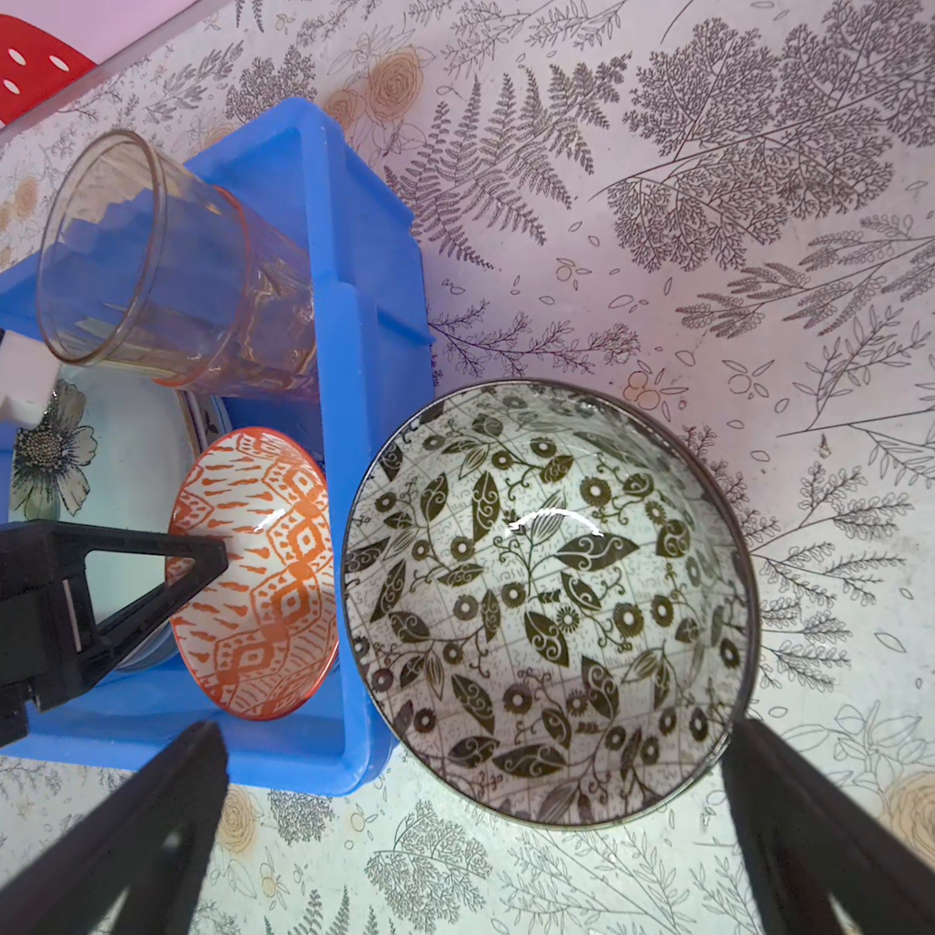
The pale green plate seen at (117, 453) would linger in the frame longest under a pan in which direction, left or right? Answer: Left.
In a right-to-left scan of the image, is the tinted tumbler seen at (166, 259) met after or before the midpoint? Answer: After.
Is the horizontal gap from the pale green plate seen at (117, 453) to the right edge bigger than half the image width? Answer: Yes.
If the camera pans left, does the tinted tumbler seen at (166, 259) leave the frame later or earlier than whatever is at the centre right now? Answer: Later.
